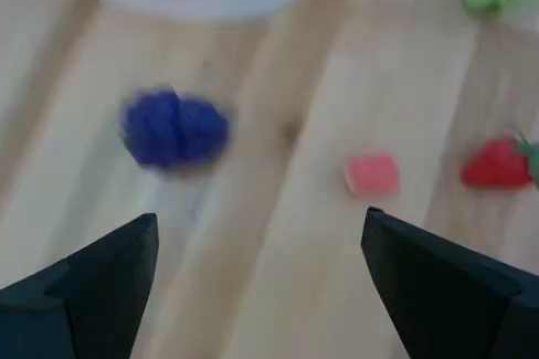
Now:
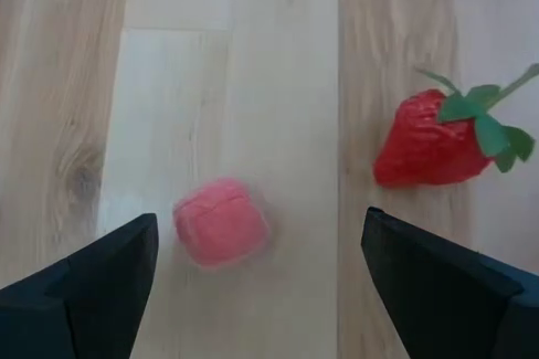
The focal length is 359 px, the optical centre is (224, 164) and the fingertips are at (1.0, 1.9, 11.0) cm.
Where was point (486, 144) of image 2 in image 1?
[533, 170]
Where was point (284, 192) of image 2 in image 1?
[405, 170]
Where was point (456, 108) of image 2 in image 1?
[521, 150]
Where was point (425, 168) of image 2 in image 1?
[492, 178]
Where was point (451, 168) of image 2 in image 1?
[508, 180]
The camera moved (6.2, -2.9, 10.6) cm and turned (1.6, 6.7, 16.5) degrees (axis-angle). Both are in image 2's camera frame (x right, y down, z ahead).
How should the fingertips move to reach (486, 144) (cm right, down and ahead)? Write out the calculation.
Same point in image 1: (533, 170)
Lens distortion: small
Without the rotation = (533, 170) rotated by (-1.6, -6.7, -16.5) degrees = (458, 104)
Parallax in y = 104 - 144 = -40 px
Pixels from centre = 104 - 164 = -60 px
Depth = (focal length × move down - pixels from centre × move ahead) / parallax = (359 × (-2.9) - (-60) × 10.6) / (-40) = (-1041.1 - (-636)) / (-40) = -405.1 / (-40) = 10.1 cm
Right of the camera = (x - centre x) × depth / focal length = (486 - 224) × 10.1 / 359 = 7.4 cm
Down from the camera = (y - centre y) × depth / focal length = (144 - 164) × 10.1 / 359 = -0.6 cm
Offset = (right, down, depth) - fingertips = (7.4, -0.6, 10.1) - (1.0, 1.9, 11.0) = (6.4, -2.5, -0.9) cm
If I closed now, would that point be between the fingertips? no
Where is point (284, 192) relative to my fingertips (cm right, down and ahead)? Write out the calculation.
Same point in image 1: (405, 170)
Lens distortion: small
Without the rotation = (405, 170) rotated by (-1.6, -6.7, -16.5) degrees = (351, 136)
Parallax in x = 351 - 284 = 67 px
Pixels from centre = 351 - 224 = 127 px
Depth = (focal length × move right - pixels from centre × move ahead) / parallax = (359 × 6.2 - 127 × 10.6) / 67 = (2225.8 - 1346.2) / 67 = 879.6 / 67 = 13.1 cm
Right of the camera = (x - centre x) × depth / focal length = (284 - 224) × 13.1 / 359 = 2.2 cm
Down from the camera = (y - centre y) × depth / focal length = (192 - 164) × 13.1 / 359 = 1.0 cm
Offset = (right, down, depth) - fingertips = (2.2, 1.0, 13.1) - (1.0, 1.9, 11.0) = (1.2, -0.9, 2.1) cm
If I closed now, would that point be between the fingertips? no
